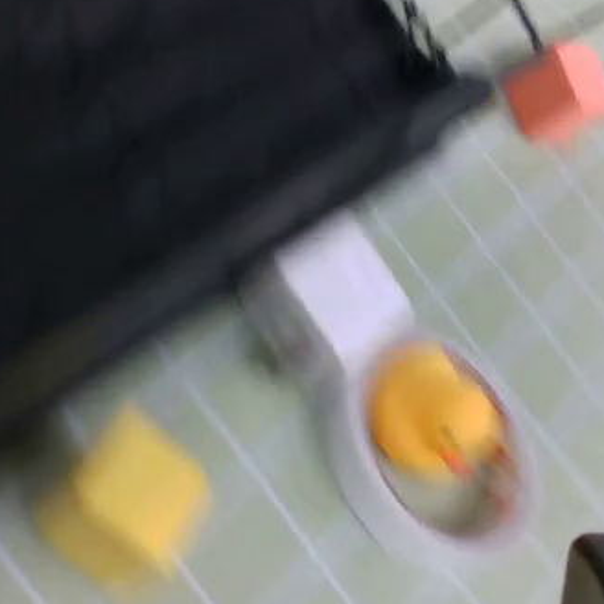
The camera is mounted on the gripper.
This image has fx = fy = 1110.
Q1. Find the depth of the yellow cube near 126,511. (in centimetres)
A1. 34.8 centimetres

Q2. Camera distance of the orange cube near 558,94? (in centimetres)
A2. 59.4 centimetres

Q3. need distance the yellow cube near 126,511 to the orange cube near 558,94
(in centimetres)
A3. 37.1 centimetres

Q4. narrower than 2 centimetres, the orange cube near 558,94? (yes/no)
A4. no

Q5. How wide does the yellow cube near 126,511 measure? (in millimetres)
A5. 51 millimetres

